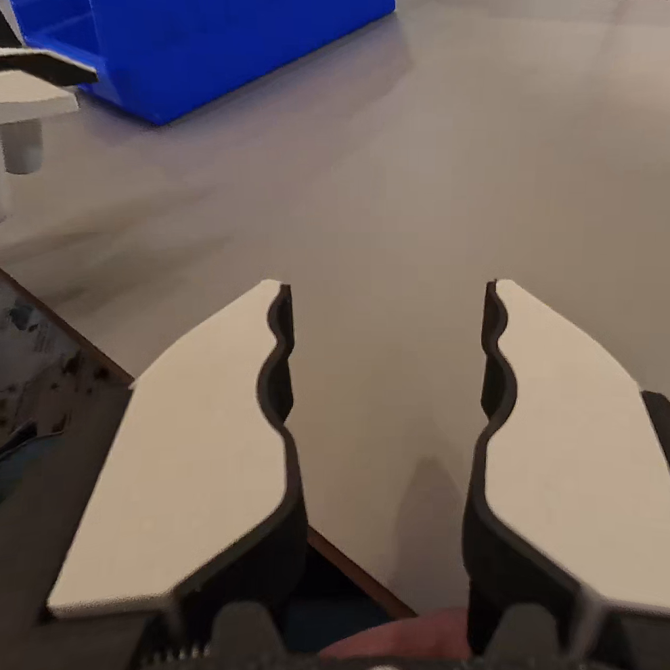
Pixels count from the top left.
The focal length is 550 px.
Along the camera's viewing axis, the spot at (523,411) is 85 millimeters out.
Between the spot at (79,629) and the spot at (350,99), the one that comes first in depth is the spot at (79,629).
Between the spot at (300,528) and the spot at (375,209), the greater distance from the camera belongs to the spot at (375,209).
